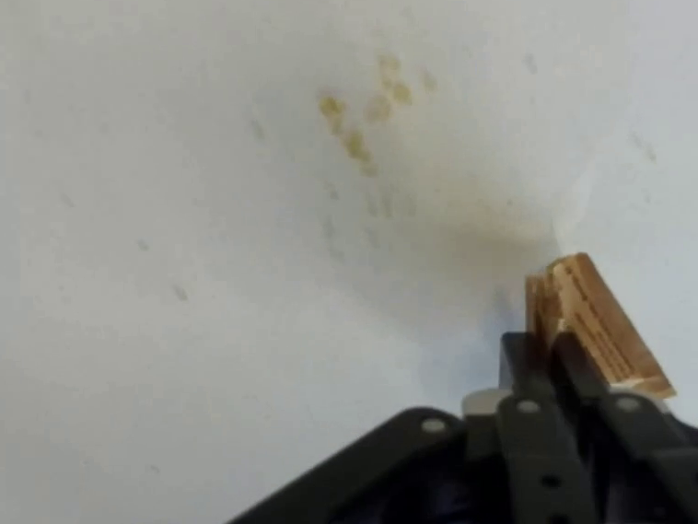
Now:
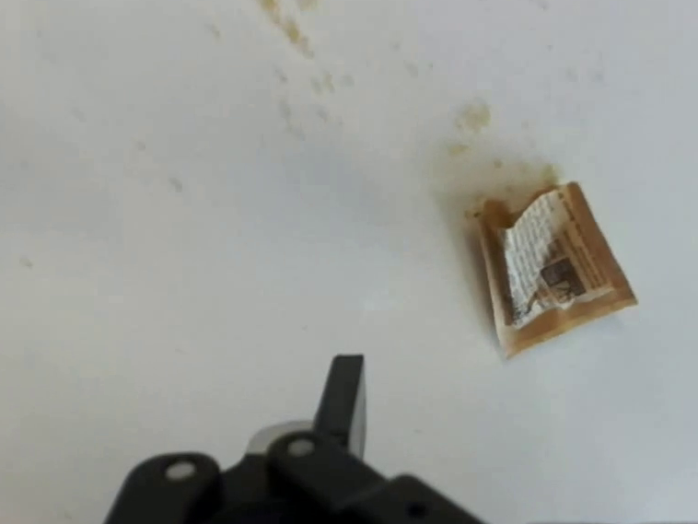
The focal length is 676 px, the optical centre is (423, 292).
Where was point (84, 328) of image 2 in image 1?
[32, 436]
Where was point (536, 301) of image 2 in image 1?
hidden
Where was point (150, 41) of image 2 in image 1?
[167, 129]
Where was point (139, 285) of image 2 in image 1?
[109, 397]
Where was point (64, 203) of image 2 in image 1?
[27, 298]
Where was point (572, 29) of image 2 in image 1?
[677, 187]
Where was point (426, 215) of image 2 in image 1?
[467, 359]
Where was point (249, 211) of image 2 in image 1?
[259, 333]
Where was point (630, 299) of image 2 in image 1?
moved
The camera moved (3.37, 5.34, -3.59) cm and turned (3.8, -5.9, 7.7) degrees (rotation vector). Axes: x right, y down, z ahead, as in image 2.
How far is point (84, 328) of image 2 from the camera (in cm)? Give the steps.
In image 1: (32, 436)
Lens distortion: small
Corrected for the turn = (32, 436) rotated by (-3.8, 5.9, -7.7) degrees = (138, 520)
Disparity in y = 520 − 328 = 192 px
Pixels from centre = 520 − 292 = 228 px
Depth = (focal length × move down − pixels from centre × move ahead) / disparity = (676 × 5.34 − 228 × (-3.59)) / 192 = (3609.84 − (-818.52)) / 192 = 4428.36 / 192 = 23.1 cm
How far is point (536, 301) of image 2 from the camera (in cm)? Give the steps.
In image 1: hidden, so can't triangulate
Depth ≈ 22.8 cm
